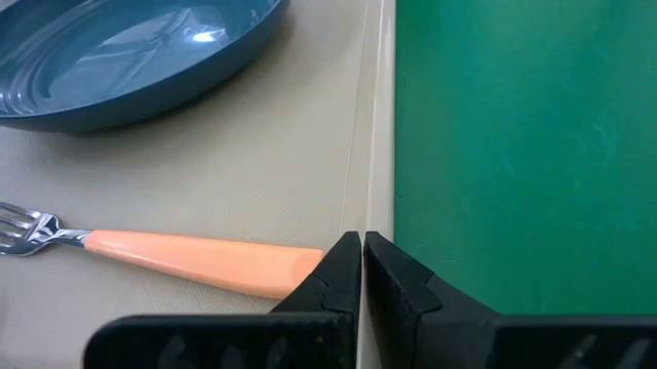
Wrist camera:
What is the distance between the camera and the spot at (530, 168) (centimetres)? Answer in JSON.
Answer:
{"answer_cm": 16.4}
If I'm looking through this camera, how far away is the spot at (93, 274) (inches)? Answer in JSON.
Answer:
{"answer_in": 6.2}
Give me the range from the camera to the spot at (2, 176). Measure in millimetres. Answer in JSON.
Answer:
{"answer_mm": 208}
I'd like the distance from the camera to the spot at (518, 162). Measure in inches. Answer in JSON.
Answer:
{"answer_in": 6.6}
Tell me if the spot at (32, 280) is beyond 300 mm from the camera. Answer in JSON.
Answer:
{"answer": false}
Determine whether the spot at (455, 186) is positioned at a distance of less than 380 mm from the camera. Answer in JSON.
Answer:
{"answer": true}
